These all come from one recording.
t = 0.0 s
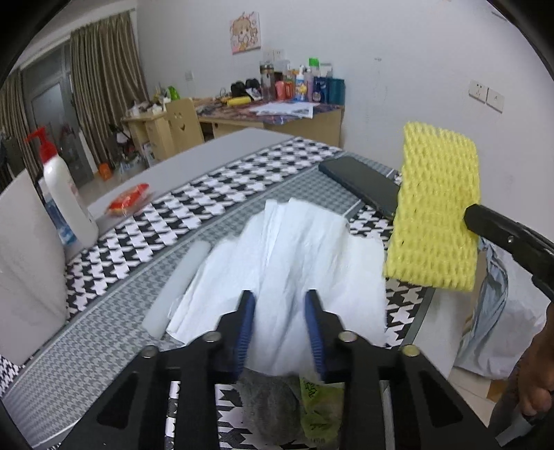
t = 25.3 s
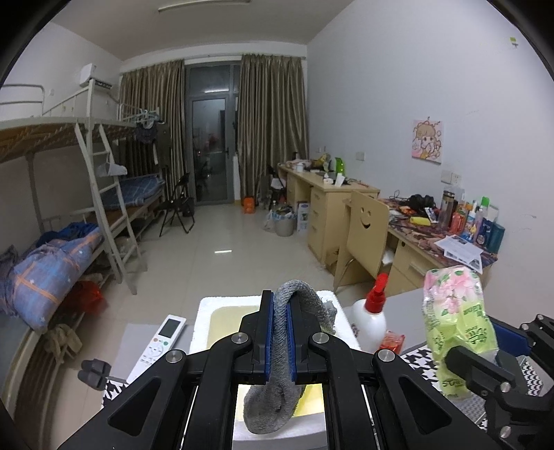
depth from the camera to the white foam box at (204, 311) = 9.3 in.
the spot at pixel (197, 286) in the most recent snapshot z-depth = 65.9 in.
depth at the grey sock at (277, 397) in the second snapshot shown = 3.8 in.
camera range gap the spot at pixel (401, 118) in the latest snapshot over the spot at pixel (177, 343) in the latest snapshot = 37.7 in.
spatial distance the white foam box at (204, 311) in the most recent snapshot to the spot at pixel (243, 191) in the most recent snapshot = 136.5 in.
